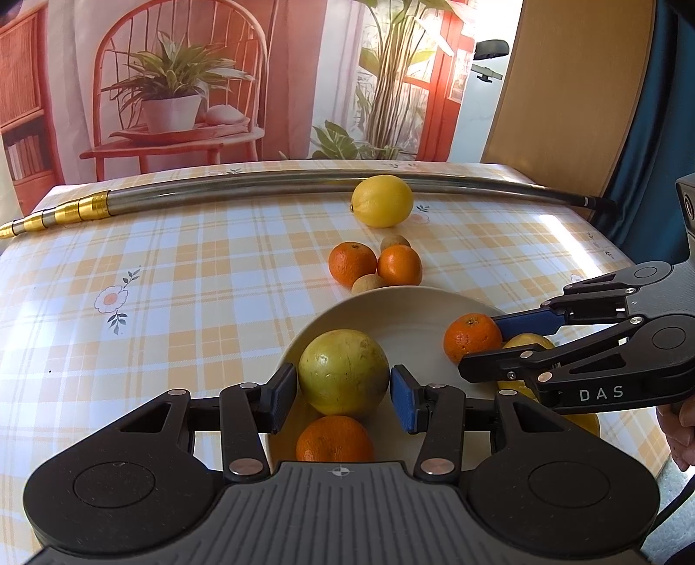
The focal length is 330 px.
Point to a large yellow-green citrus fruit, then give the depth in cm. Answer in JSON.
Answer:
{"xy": [342, 377], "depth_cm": 13.8}

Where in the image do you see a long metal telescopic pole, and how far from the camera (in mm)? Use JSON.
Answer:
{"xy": [260, 185], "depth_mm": 334}

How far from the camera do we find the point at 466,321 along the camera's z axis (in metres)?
0.198

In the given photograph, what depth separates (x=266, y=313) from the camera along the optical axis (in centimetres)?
22.5

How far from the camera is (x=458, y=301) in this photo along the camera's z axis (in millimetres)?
222

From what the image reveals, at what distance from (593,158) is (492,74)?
0.477m

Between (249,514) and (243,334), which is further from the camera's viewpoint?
(243,334)

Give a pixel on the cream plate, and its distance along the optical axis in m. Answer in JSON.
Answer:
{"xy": [413, 304], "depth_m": 0.222}

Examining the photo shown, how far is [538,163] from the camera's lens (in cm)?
60.0

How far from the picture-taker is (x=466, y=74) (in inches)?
25.35

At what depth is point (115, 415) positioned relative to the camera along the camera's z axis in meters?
0.149

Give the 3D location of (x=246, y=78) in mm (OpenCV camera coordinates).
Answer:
(-204, -464, 568)

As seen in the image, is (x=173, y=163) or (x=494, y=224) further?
(x=173, y=163)

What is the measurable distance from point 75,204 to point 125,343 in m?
0.216

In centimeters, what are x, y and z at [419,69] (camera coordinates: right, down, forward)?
(18.6, -53.4, 62.4)

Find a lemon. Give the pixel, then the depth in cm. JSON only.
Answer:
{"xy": [382, 200], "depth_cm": 29.7}

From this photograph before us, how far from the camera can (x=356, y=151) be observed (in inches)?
29.79

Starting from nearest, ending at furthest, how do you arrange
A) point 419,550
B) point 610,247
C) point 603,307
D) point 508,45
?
point 419,550
point 603,307
point 610,247
point 508,45

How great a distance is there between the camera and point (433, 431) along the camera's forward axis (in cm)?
7.4

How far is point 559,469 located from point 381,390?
9.8 centimetres

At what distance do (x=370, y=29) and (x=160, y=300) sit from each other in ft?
2.295
